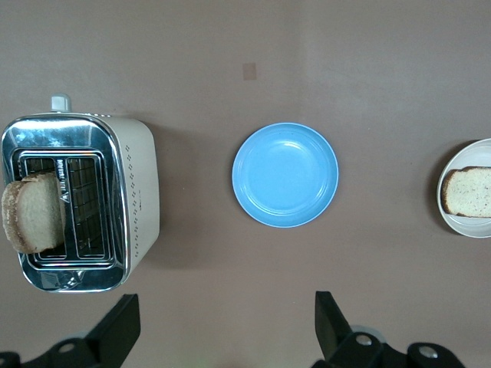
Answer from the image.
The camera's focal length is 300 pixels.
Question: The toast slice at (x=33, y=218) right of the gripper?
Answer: No.

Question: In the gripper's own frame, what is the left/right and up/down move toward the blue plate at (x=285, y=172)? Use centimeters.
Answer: 8.2cm right, then 5.5cm up.

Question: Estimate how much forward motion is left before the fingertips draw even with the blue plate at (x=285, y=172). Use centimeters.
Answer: 41.1cm.

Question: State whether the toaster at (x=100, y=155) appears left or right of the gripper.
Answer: Left.

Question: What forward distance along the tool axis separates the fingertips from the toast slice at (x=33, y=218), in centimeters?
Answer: 20.7cm.

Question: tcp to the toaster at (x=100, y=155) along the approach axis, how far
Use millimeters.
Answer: 225mm.

